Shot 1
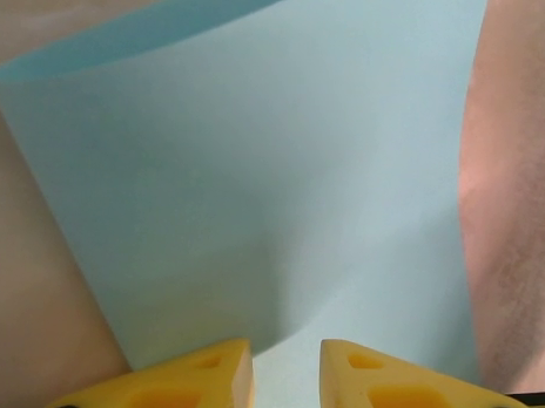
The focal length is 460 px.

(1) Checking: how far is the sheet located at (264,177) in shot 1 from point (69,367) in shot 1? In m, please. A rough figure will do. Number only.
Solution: 0.05
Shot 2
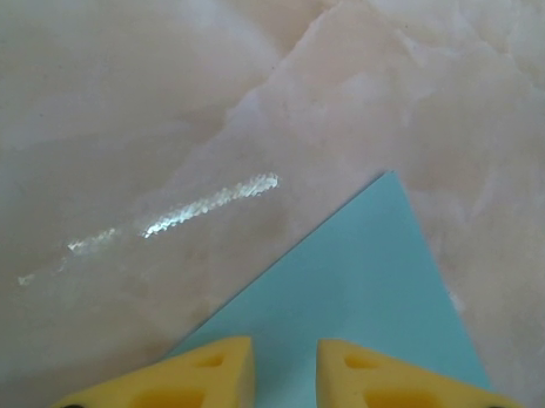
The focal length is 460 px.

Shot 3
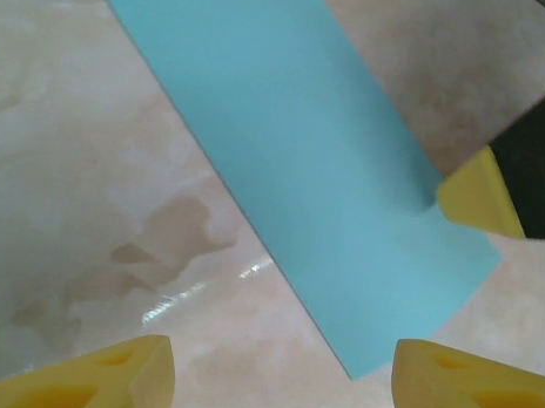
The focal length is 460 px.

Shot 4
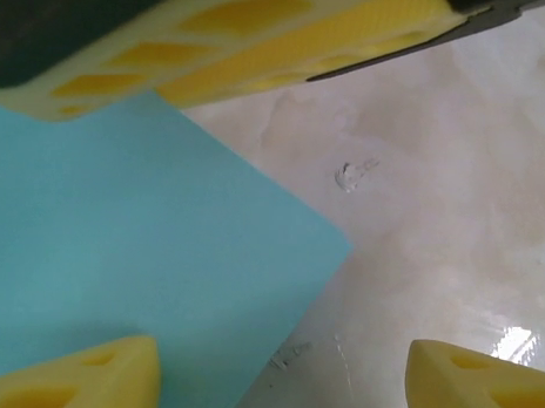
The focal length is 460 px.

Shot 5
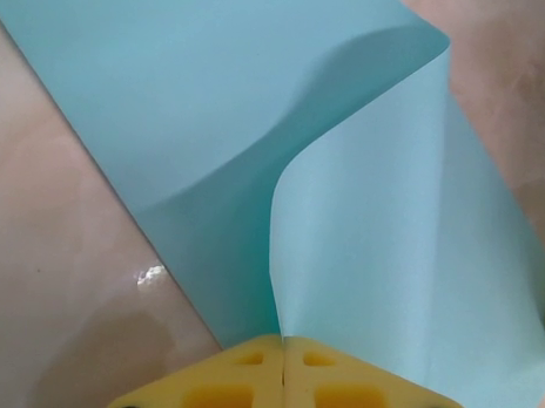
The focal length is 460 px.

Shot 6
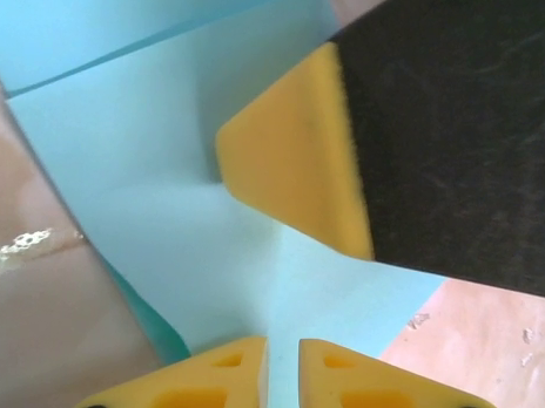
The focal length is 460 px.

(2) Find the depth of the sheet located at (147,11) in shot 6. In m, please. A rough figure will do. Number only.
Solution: 0.10
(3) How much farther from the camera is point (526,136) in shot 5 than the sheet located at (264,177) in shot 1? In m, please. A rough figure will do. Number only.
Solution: 0.06
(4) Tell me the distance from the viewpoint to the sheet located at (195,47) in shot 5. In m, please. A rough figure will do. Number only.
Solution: 0.10
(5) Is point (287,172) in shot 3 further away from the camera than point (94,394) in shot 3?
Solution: yep
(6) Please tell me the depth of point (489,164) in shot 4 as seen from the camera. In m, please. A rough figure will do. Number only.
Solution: 0.14
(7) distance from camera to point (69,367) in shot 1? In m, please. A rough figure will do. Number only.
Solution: 0.07
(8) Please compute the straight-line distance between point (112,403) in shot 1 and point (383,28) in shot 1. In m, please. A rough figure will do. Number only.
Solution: 0.09
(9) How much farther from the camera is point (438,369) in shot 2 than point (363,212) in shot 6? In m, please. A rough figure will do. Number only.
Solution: 0.06
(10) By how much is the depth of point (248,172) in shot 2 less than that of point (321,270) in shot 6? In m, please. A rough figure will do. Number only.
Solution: 0.03
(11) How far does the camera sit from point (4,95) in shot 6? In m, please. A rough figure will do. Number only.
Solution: 0.08
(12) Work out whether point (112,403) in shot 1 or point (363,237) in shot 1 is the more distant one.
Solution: point (363,237) in shot 1
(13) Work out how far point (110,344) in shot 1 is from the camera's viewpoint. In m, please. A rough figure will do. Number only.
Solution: 0.08
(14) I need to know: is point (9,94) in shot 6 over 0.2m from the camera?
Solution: nope
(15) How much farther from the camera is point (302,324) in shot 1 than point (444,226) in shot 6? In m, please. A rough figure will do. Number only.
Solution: 0.04
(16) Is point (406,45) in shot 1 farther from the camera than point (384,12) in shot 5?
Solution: nope
